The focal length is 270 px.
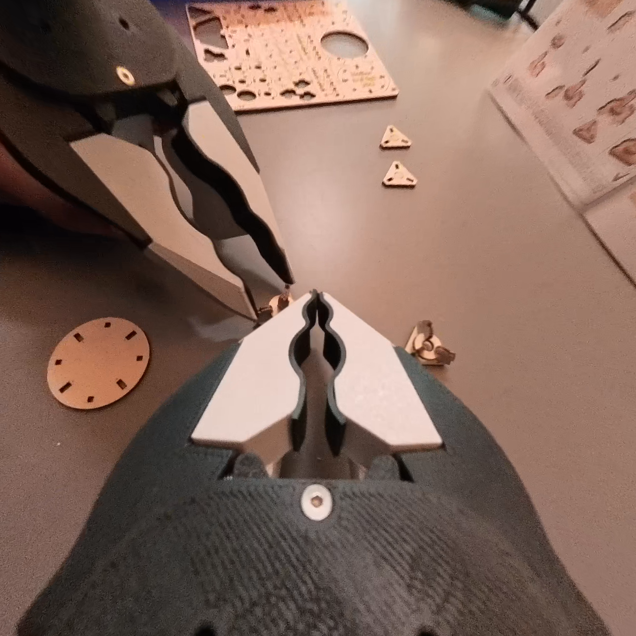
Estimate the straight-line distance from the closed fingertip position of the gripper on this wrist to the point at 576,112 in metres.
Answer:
0.29

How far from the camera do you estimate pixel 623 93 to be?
0.680ft

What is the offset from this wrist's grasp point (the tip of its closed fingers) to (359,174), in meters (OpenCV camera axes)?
(0.036, -0.109, 0.076)

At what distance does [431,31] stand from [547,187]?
25.3 cm

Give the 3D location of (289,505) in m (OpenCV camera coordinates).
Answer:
(-0.005, 0.035, 0.049)

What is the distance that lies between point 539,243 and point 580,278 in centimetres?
4.0

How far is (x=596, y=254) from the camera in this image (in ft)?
0.71

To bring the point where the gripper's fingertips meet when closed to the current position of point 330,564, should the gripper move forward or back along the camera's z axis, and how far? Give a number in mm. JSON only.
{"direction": "back", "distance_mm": 110}

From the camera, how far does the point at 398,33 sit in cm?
31.5

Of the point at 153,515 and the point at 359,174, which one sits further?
the point at 359,174

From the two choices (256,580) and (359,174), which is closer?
(256,580)

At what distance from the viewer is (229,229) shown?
170 mm

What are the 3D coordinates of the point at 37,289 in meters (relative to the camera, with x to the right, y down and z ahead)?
(-0.177, -0.018, 0.169)

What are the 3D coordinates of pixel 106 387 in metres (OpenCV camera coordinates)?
(-0.118, 0.039, 0.149)

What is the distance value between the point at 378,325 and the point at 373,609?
0.15 meters

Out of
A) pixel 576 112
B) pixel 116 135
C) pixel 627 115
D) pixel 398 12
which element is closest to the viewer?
pixel 116 135

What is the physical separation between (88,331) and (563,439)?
0.964 feet

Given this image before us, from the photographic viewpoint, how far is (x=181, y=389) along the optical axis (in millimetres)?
77

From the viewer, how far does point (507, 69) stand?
272 millimetres

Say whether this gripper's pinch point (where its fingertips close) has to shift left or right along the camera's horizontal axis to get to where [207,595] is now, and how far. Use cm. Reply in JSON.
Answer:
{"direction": "left", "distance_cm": 1.6}

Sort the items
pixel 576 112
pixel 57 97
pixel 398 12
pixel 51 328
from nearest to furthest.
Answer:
1. pixel 57 97
2. pixel 51 328
3. pixel 576 112
4. pixel 398 12

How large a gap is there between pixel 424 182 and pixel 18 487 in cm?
32.9

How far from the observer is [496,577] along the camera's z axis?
0.04m

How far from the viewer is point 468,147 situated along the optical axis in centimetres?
25.3

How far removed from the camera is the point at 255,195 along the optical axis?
0.15 m

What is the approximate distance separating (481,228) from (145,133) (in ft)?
0.77

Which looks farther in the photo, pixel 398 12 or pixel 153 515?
pixel 398 12
